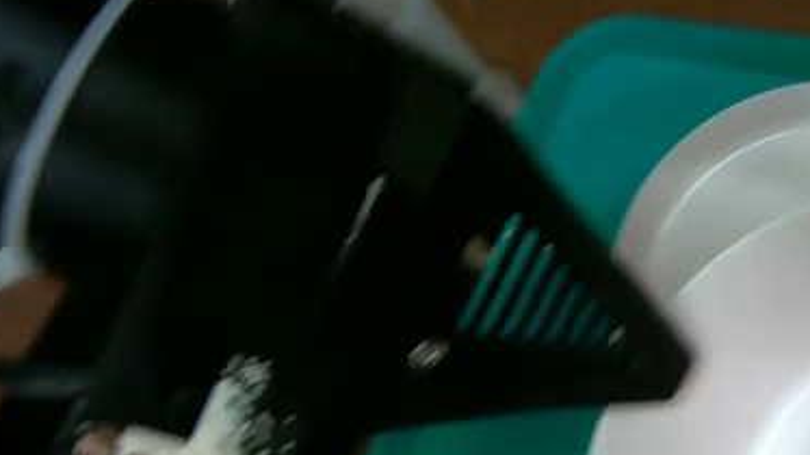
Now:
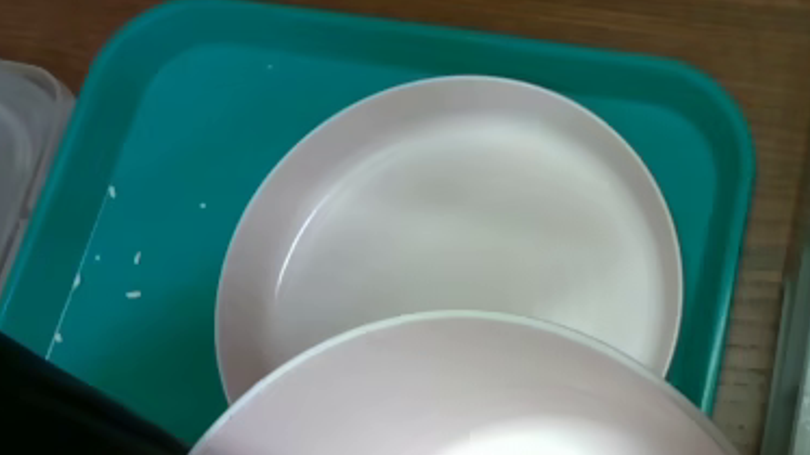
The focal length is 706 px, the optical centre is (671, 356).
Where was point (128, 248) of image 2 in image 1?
hidden
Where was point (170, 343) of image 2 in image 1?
hidden
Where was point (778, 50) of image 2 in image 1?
out of view
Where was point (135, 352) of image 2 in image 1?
hidden
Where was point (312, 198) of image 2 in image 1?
[693, 180]
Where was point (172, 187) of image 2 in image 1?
[583, 166]
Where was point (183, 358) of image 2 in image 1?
hidden
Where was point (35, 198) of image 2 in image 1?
hidden
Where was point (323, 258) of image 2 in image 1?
[694, 231]
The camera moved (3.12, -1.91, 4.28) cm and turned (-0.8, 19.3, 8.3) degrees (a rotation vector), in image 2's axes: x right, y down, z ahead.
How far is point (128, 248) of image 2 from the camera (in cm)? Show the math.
Match in image 1: hidden, so can't triangulate
Depth ~ 30.9 cm
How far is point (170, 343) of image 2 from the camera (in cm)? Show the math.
Match in image 1: hidden, so can't triangulate
Depth ~ 29.9 cm
